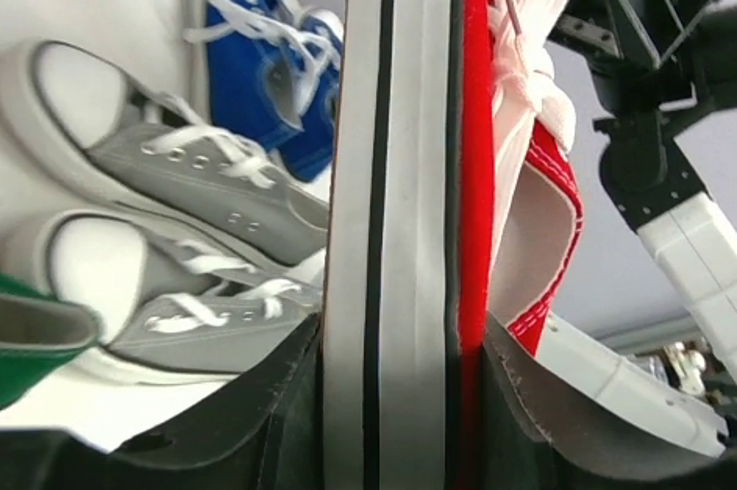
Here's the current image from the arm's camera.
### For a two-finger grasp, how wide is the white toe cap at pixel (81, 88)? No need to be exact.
~6 centimetres

